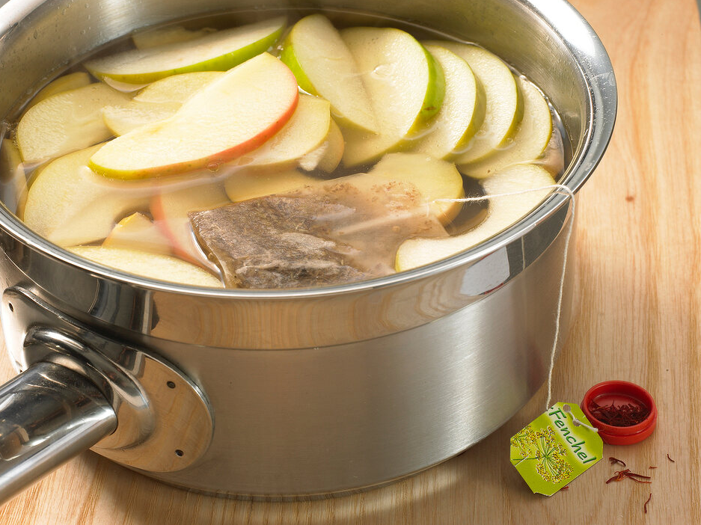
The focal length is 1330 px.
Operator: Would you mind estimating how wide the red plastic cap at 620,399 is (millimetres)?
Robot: Just about 23mm.
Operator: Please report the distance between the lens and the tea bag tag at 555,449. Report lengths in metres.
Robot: Its depth is about 0.386m.
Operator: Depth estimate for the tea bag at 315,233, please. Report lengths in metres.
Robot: It's roughly 0.381m from the lens.
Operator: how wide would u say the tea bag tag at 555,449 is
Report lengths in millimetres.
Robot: Close to 25mm.
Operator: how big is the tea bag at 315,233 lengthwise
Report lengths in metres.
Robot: close to 0.066m
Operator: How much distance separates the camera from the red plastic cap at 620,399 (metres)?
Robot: It's roughly 0.410m from the lens.
